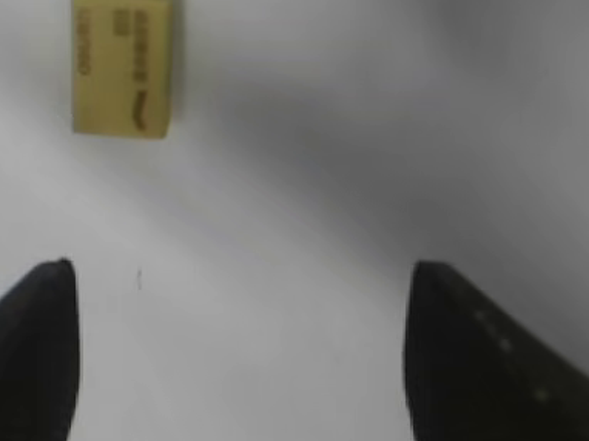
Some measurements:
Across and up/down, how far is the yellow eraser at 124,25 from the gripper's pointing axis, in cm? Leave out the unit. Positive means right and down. (-2.4, -3.5)
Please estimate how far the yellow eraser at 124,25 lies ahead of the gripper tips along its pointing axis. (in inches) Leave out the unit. 2.4
